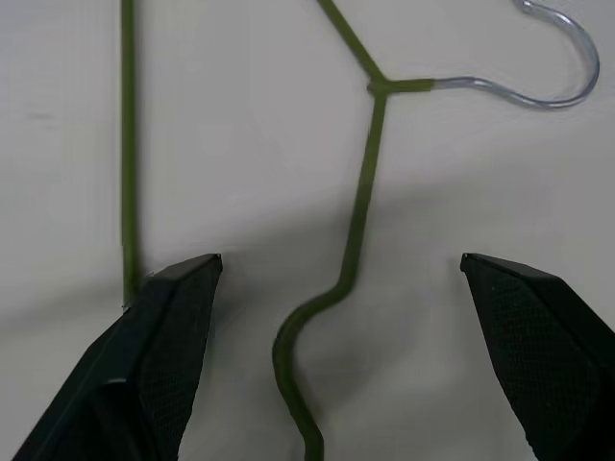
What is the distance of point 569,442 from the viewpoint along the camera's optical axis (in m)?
0.062

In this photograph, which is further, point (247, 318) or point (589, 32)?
point (589, 32)

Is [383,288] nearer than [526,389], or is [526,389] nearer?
[526,389]

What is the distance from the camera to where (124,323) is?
6.5cm

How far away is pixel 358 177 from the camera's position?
11.7 centimetres

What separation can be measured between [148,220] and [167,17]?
7.3 cm

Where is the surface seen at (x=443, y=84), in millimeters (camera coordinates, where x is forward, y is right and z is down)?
(131, 49, -51)

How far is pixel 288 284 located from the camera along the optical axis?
105 millimetres

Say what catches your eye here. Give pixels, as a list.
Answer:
- wire hanger (360, 207)

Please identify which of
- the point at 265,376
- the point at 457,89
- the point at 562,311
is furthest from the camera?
the point at 457,89

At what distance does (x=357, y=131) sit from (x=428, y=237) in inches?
1.59

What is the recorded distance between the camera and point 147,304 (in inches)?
2.70

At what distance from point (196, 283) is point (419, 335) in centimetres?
6.2

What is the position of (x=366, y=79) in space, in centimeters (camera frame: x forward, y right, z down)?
(12.9, 2.1, -5.1)

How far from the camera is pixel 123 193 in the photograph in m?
0.107

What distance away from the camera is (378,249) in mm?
111

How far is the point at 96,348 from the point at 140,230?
0.161 ft

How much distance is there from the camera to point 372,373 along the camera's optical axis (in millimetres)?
101
